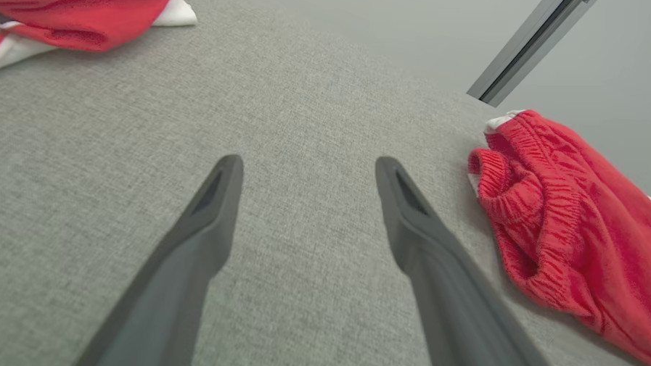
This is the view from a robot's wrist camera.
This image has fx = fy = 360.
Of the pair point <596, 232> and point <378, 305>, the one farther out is point <596, 232>.
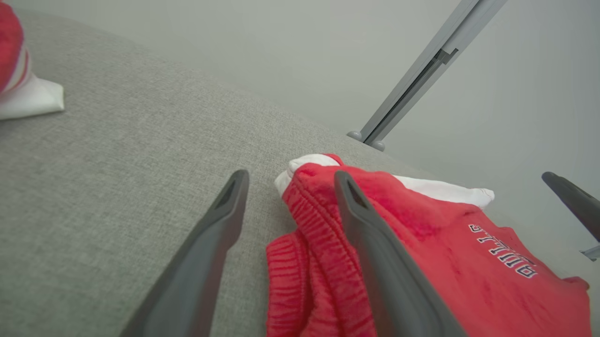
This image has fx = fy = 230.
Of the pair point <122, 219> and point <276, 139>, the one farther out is point <276, 139>.
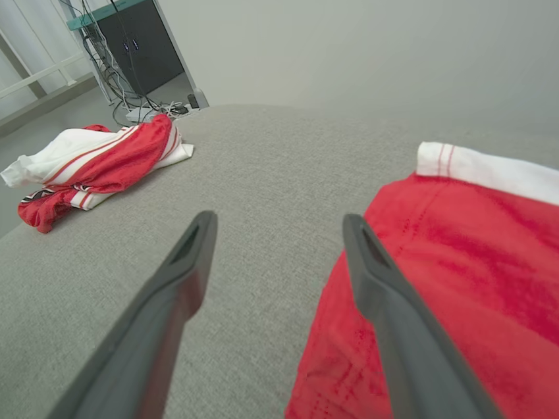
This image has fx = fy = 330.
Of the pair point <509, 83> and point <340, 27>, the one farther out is point <340, 27>.
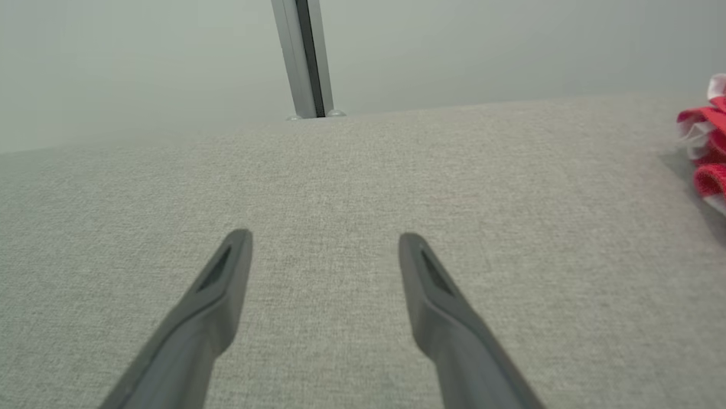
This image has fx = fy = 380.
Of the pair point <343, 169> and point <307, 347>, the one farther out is point <343, 169>.
